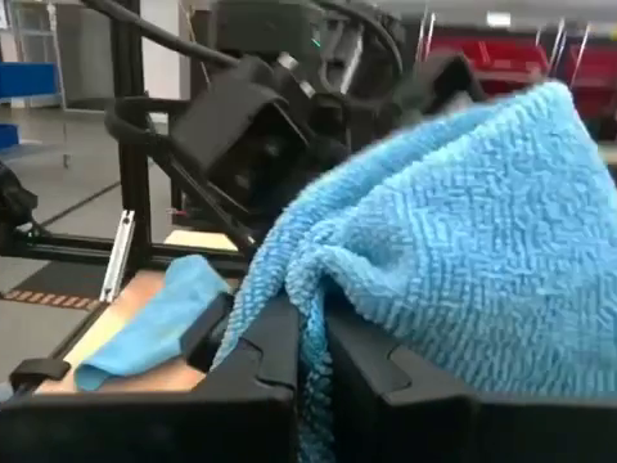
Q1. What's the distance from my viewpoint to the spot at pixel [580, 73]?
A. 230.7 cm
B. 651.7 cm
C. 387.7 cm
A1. C

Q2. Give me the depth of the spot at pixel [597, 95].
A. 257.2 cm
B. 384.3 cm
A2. B

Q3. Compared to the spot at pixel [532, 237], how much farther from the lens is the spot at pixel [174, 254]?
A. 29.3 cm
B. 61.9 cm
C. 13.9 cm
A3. B

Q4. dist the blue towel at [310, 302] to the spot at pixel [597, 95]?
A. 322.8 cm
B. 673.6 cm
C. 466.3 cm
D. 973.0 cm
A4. C

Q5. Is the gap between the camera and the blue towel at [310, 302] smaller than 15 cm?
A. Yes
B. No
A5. A

